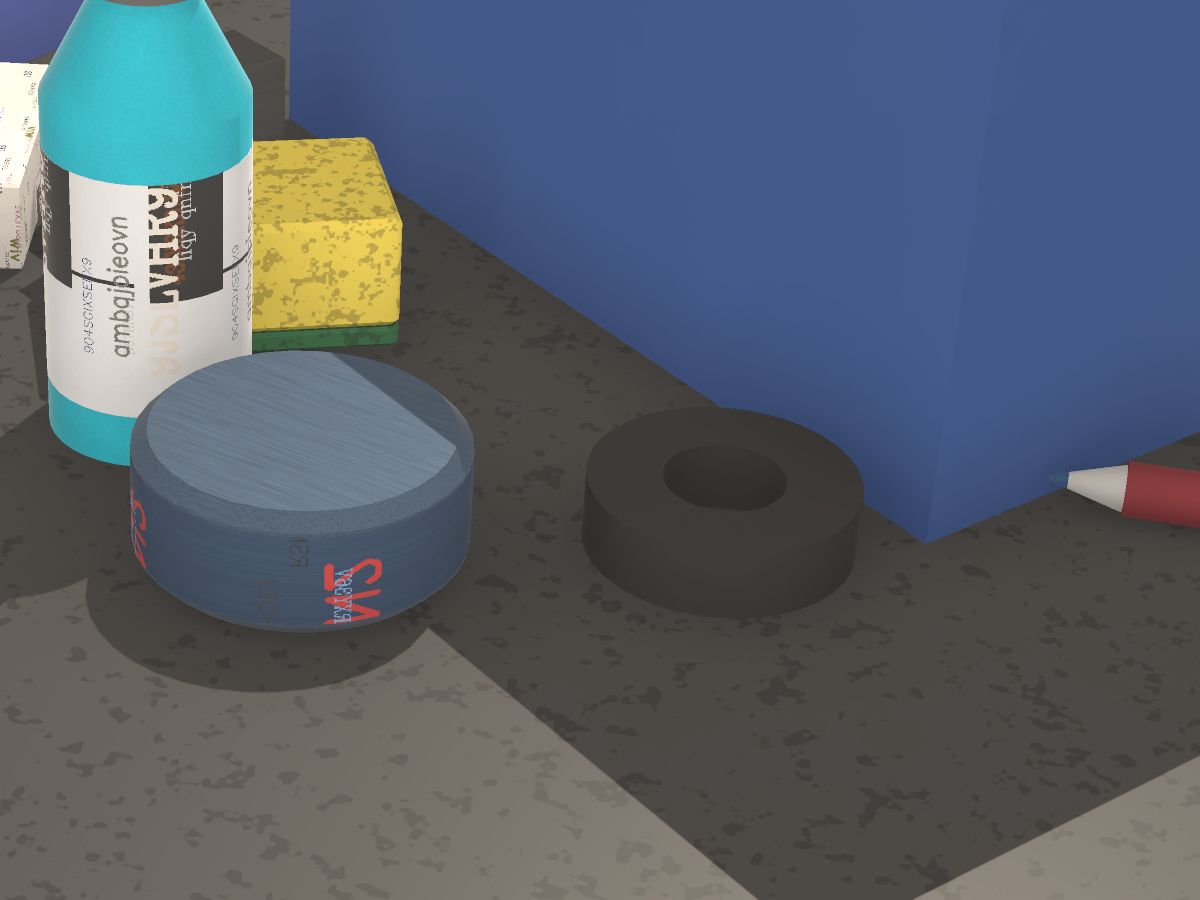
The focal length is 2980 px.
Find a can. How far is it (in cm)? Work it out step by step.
Pixel: (301, 490)
Edges: (130, 491), (472, 491)
Apparent size = 472 - 130 = 342 px
Real size ≈ 8.3 cm
Depth = focal length · real size / apparent size = 2980 · 8.3 / 342 = 72.3 cm
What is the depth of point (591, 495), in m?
0.75
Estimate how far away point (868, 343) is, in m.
0.77
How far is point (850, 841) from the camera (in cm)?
66.8
